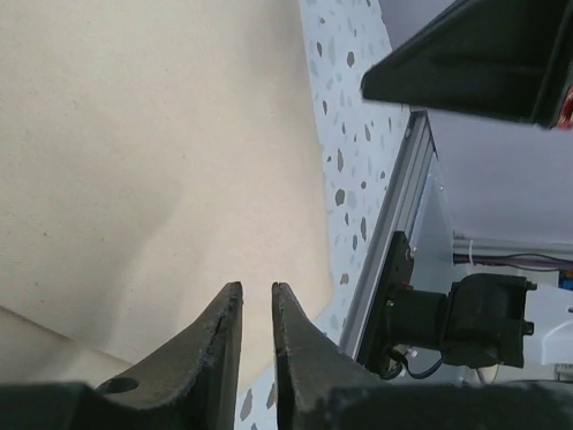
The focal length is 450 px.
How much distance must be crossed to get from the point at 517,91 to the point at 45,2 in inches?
8.13

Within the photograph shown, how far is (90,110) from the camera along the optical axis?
18.5 cm

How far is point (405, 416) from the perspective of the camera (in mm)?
32

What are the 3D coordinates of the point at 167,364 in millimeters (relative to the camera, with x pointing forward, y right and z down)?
(82, -22, 27)

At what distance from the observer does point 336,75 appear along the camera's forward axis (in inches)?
16.15

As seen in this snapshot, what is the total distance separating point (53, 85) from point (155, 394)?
0.488 feet

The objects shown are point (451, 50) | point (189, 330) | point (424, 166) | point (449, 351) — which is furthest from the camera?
point (424, 166)

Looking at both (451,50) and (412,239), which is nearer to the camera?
(451,50)

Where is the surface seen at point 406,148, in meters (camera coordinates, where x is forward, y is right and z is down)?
(0.603, 0.160, -0.090)

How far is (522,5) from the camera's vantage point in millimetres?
192

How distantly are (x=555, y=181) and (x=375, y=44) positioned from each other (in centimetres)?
35.9

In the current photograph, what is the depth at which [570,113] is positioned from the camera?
19.5cm

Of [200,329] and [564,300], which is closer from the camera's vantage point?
[200,329]

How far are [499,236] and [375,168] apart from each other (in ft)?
1.332

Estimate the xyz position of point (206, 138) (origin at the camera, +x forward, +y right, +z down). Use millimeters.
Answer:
(249, -44, -42)

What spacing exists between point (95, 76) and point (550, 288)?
1.425 feet

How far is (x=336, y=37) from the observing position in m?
0.408

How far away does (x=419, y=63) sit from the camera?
0.214 m

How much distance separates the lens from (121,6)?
203mm

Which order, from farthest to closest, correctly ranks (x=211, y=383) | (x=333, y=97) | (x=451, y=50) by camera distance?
(x=333, y=97)
(x=451, y=50)
(x=211, y=383)

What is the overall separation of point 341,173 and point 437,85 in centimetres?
21.2

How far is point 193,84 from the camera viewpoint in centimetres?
23.8

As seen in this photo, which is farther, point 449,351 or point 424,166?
point 424,166
